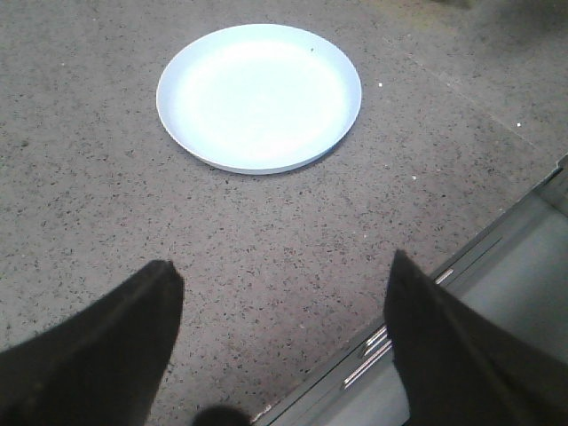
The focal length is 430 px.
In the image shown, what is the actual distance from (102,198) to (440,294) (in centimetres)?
31.5

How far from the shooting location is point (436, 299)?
0.092 meters

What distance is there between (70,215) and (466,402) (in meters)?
0.332

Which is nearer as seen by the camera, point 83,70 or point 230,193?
point 230,193

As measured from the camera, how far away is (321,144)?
14.68 inches

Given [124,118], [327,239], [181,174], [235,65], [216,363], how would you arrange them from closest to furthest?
[216,363] → [327,239] → [181,174] → [124,118] → [235,65]

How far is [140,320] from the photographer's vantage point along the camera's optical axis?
3.64 inches

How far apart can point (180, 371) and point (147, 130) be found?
0.694 feet

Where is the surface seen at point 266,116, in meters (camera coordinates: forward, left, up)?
(0.396, 0.016, 0.070)

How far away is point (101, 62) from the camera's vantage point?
441mm

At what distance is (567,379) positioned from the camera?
0.067 m

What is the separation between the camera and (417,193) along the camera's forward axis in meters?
0.354

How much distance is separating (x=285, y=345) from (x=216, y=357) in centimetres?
4.5

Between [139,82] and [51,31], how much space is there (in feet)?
0.440

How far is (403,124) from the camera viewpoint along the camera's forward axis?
39.6 centimetres

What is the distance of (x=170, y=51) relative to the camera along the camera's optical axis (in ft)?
1.478

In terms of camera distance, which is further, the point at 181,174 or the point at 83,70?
the point at 83,70

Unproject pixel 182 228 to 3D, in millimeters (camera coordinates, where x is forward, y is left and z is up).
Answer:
(336, 79, -27)

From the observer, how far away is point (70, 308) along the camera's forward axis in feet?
0.990

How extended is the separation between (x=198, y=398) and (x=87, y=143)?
0.776 ft

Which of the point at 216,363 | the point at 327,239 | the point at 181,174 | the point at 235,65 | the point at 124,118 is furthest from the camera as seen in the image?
the point at 235,65

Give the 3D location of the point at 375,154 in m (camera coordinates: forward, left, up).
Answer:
(0.376, -0.079, 0.033)

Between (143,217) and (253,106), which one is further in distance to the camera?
(253,106)
